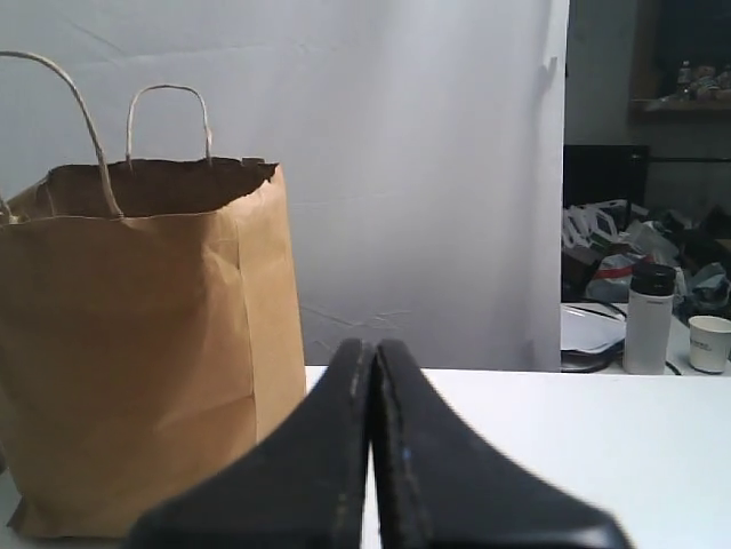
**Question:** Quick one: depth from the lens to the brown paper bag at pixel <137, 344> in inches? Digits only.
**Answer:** 13.9

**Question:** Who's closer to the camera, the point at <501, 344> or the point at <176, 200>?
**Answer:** point at <176, 200>

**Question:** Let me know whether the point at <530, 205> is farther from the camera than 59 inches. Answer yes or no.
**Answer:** no

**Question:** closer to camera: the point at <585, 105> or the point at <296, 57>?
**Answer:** point at <296, 57>

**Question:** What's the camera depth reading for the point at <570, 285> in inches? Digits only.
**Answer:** 135.6

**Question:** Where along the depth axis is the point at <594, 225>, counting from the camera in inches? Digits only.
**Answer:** 142.4

